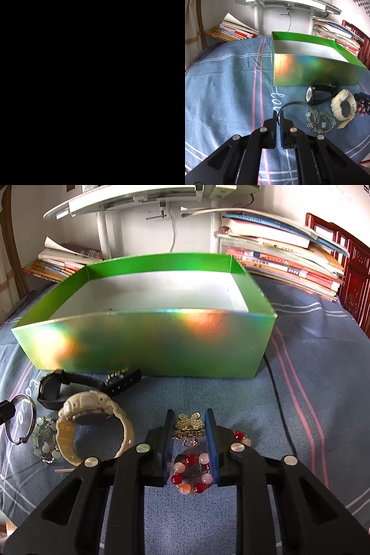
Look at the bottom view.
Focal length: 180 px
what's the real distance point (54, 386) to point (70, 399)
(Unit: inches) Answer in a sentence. The vector from point (54, 386) to point (70, 399) has a length of 2.4 inches.
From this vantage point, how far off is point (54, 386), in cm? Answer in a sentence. The camera is separated from point (54, 386) by 14.2 centimeters.
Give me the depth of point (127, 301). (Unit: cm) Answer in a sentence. Point (127, 301) sits 27.5 centimeters from the camera.
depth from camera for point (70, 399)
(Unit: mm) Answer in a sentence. Point (70, 399) appears at a camera distance of 107 millimeters.
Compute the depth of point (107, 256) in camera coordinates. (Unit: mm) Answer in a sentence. From the lens, point (107, 256) is about 440 millimeters away.
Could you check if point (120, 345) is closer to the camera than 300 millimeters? Yes.
